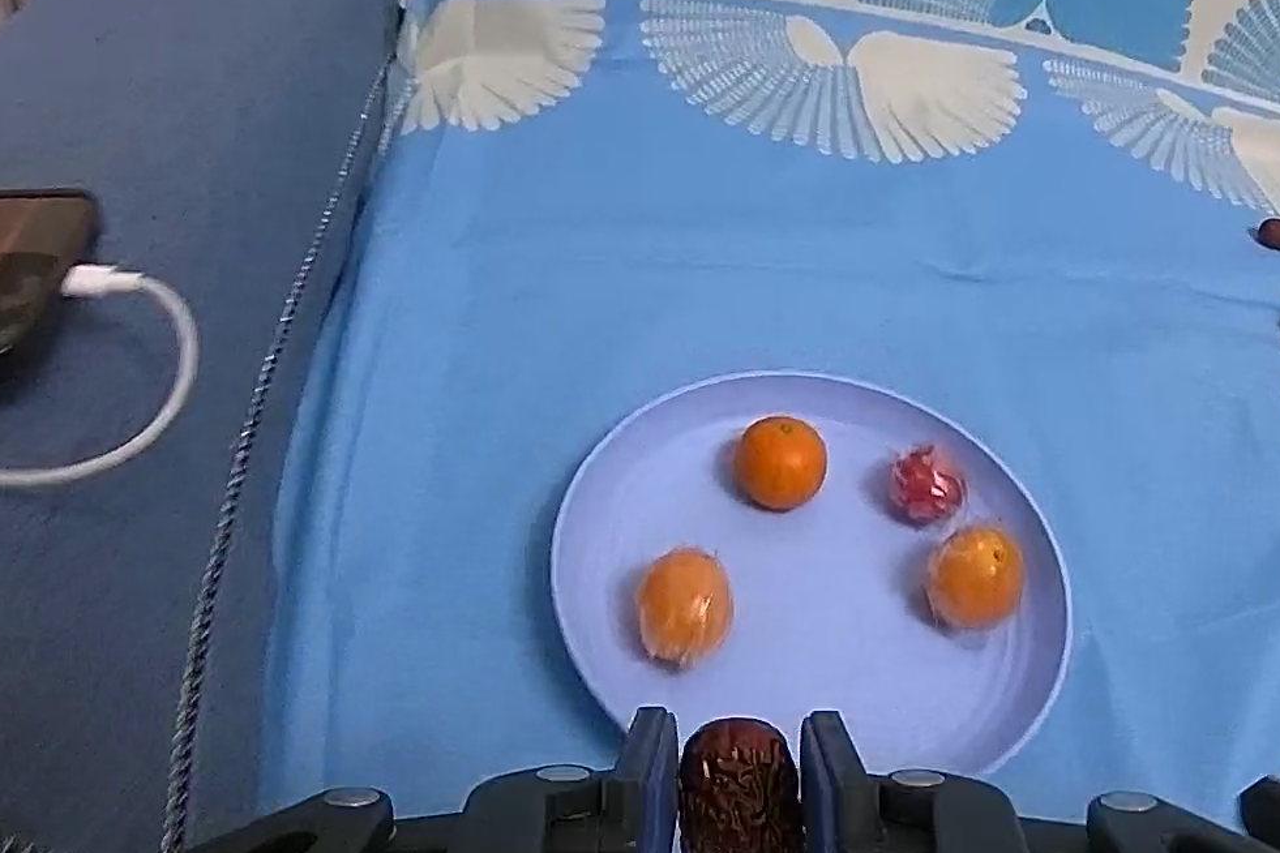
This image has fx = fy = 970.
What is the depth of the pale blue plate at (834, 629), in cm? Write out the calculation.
Physical size ≈ 20.2 cm
Edge pixels: (555, 520), (1070, 612)
Apparent size = √((1070 − 555)² + (612 − 520)²) = 523 px
Distance from the camera = focal length × physical size / apparent size = 970 × 20.2 / 523 = 37.5 cm
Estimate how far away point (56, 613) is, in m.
0.21
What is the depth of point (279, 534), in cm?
35.3
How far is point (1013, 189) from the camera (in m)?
0.57
